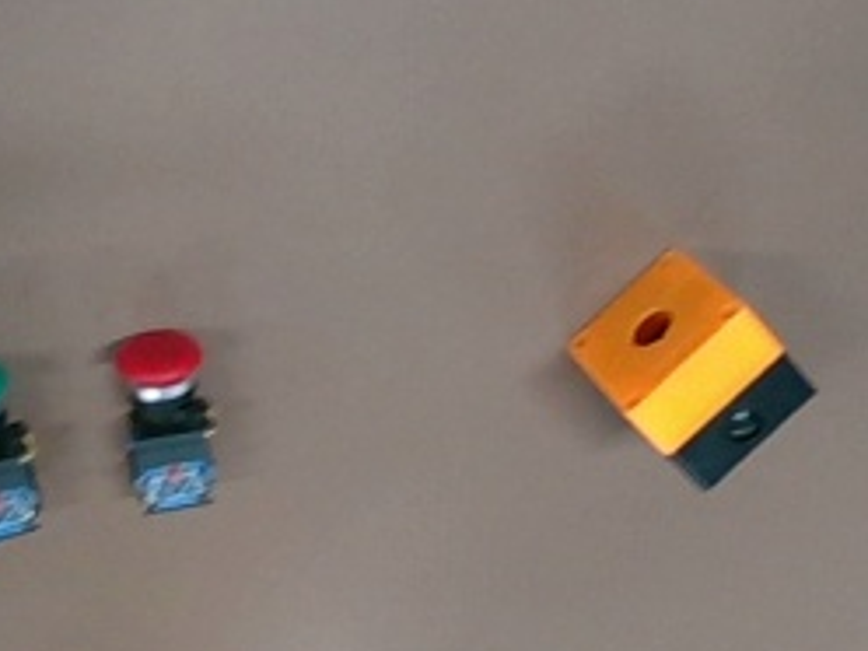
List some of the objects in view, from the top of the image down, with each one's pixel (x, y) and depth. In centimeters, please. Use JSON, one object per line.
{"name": "orange and black box", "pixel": [677, 351], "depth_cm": 61.1}
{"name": "red push button", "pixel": [155, 358], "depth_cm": 59.3}

